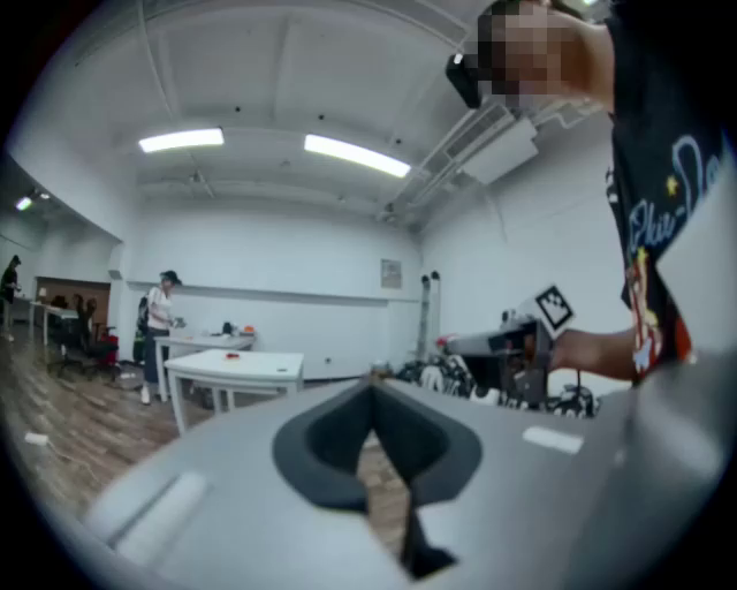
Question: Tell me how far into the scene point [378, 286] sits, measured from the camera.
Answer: Somewhere near 3.06 meters.

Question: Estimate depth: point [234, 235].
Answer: About 2.27 meters from the camera.

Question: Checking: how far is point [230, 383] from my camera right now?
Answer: I'd say 0.75 meters.

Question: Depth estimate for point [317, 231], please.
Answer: Its depth is about 2.78 meters.

